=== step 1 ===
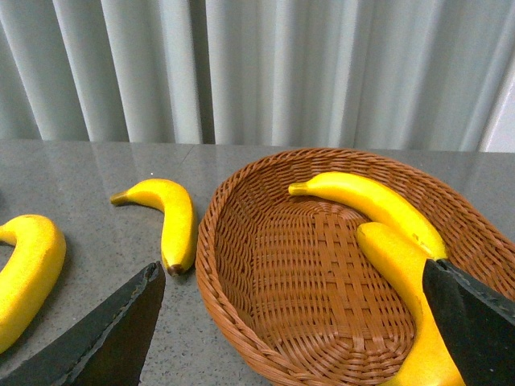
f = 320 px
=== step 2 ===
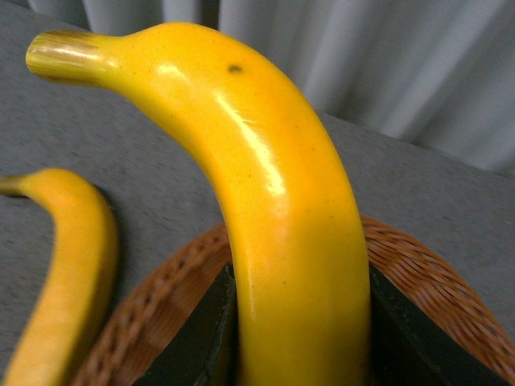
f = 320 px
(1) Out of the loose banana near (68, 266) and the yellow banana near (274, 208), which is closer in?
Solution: The yellow banana.
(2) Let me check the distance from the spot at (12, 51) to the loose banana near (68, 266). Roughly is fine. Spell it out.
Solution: Thirty-one centimetres.
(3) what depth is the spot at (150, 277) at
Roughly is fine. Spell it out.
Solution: Nineteen centimetres.
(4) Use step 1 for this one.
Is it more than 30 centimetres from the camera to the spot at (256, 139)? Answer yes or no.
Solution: Yes.
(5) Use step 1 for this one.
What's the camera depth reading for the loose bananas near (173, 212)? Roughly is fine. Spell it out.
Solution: Thirty-five centimetres.
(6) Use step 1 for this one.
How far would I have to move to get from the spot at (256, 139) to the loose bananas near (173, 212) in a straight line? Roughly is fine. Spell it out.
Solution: Thirty-five centimetres.
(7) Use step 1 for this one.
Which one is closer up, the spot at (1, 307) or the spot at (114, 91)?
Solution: The spot at (1, 307).
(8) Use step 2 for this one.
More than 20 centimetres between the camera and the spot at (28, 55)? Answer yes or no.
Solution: No.
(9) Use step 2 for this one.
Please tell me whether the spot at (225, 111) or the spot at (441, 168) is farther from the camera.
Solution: The spot at (441, 168).
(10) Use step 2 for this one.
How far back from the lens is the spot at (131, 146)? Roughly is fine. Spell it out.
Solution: Thirty-two centimetres.
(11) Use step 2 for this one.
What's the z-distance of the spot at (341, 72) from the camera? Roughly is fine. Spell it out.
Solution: Thirty-seven centimetres.
